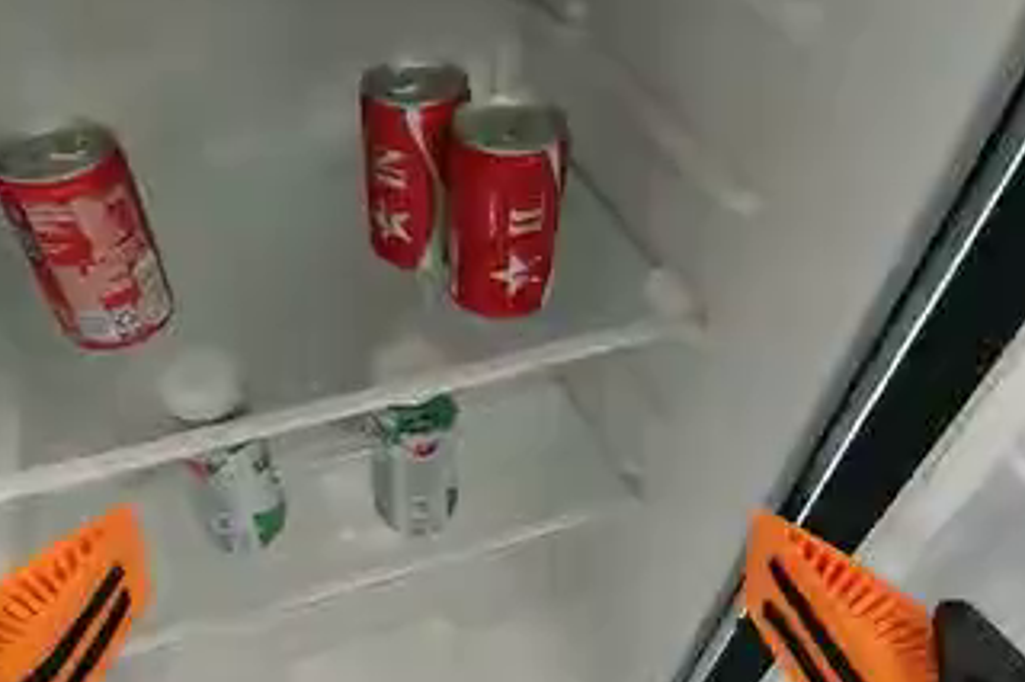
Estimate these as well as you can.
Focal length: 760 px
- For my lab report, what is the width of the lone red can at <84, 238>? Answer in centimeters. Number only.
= 5.8
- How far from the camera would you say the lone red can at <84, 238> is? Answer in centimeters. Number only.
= 34.9
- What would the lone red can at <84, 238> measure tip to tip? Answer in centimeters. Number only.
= 10.6
